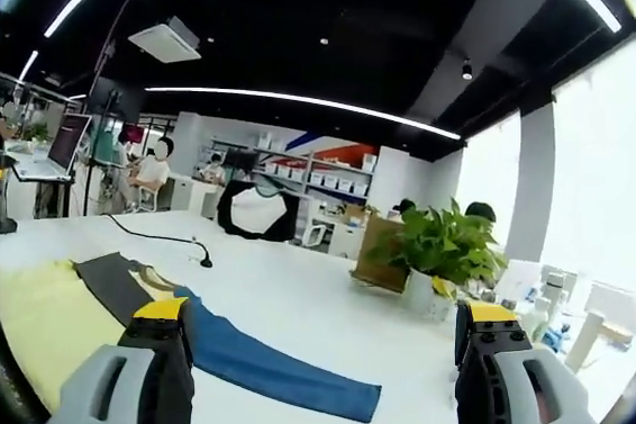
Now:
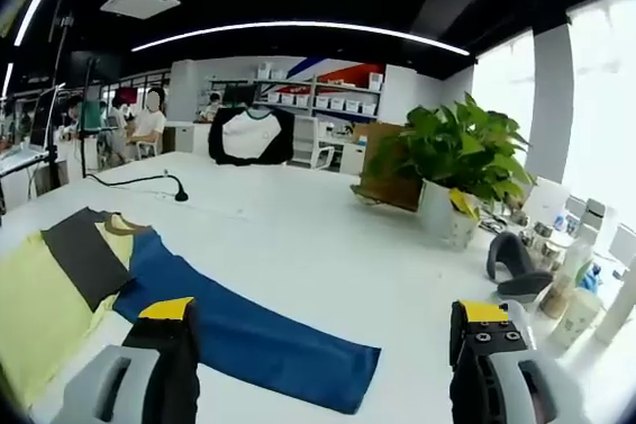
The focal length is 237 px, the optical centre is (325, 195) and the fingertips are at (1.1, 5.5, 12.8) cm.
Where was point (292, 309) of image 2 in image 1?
[308, 357]
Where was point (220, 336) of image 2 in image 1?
[251, 370]
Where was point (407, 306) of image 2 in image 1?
[397, 362]
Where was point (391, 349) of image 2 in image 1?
[390, 389]
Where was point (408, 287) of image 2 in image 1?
[397, 349]
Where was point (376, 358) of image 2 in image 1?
[379, 392]
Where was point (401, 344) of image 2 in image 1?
[395, 386]
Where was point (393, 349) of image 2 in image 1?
[392, 389]
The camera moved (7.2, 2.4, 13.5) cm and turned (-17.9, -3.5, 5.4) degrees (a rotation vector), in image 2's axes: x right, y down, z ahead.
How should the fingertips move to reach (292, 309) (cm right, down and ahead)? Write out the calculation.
Match in image 1: (308, 357)
Lens distortion: too large to triangulate
Depth by eye ≈ 27.3 cm
Right of the camera ≈ -4.2 cm
Down from the camera ≈ 14.5 cm
From the fingertips = (right, down, depth) - fingertips = (-4.2, 14.5, 27.3) - (1.1, 5.5, 12.8) = (-5.3, 9.0, 14.5) cm
Would closing now pinch that exact spot? no
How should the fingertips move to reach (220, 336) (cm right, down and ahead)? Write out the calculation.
Match in image 1: (251, 370)
Lens distortion: too large to triangulate
Depth by eye ≈ 20.4 cm
Right of the camera ≈ -11.3 cm
Down from the camera ≈ 15.2 cm
From the fingertips = (right, down, depth) - fingertips = (-11.3, 15.2, 20.4) - (1.1, 5.5, 12.8) = (-12.4, 9.7, 7.6) cm
Would closing now pinch that exact spot? no
